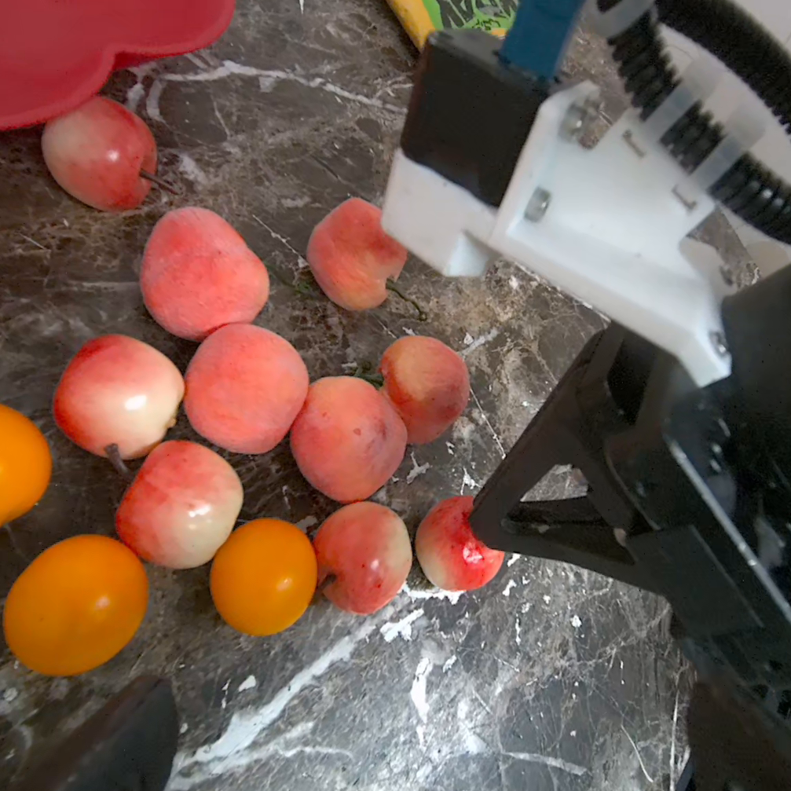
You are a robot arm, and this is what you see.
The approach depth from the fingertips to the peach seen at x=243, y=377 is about 9 cm.
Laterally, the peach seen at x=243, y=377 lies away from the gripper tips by 6 cm left.
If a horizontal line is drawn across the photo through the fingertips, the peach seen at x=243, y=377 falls above it.
